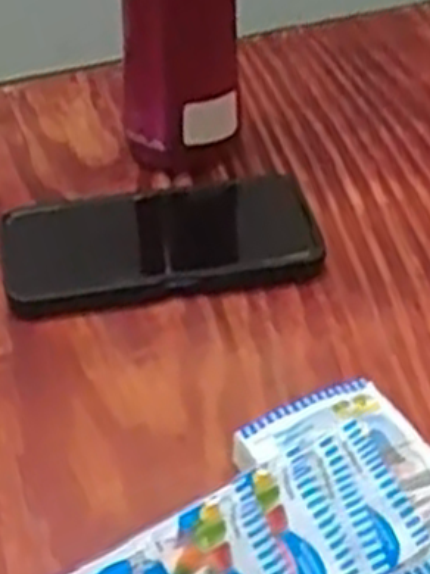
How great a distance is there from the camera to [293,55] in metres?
0.765

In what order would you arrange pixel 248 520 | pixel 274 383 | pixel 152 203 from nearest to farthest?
pixel 248 520 < pixel 274 383 < pixel 152 203

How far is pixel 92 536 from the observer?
485 millimetres

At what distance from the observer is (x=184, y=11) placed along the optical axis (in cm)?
61.0

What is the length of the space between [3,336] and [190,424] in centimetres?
11.1

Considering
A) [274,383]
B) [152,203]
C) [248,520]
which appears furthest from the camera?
[152,203]

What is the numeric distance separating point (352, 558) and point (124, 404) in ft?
0.506

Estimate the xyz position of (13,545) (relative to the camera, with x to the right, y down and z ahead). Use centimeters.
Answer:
(-8.4, 10.7, 46.2)

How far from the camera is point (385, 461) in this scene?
45.9cm

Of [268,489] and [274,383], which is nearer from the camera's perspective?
[268,489]

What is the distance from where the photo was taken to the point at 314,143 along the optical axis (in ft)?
2.291

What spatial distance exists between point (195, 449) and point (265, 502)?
10.1 cm

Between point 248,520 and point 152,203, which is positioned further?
point 152,203

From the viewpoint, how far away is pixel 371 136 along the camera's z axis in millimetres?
700

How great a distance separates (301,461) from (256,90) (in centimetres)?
34.9

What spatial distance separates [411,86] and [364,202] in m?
0.129

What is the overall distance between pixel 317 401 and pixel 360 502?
0.077 m

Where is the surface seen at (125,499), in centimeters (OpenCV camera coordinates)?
(-4.0, 9.5, 49.7)

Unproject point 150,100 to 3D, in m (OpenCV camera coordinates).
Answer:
(-0.037, -0.106, 0.654)

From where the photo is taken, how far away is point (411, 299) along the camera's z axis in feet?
1.945

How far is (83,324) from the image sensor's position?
570 millimetres

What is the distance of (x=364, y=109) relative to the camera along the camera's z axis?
72.4 cm

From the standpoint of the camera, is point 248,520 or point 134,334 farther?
point 134,334
